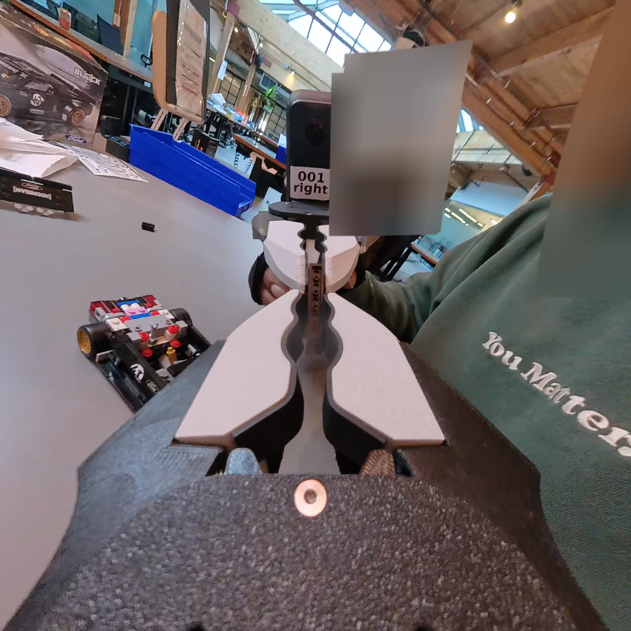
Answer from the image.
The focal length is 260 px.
Find the depth of the surface at 289,207.
=> 0.230 m
Between the surface at 506,271 and the surface at 104,0, which is nearer the lens?
=> the surface at 506,271
Give me the depth of the smooth grey table @ 102,259.
=> 0.289 m
closer to camera: the surface at 154,61 or the surface at 27,97?
=> the surface at 27,97
The surface at 245,14 is less than 3 m from camera, true? Return a boolean.
=> false
Estimate depth: the surface at 503,359.
=> 0.219 m
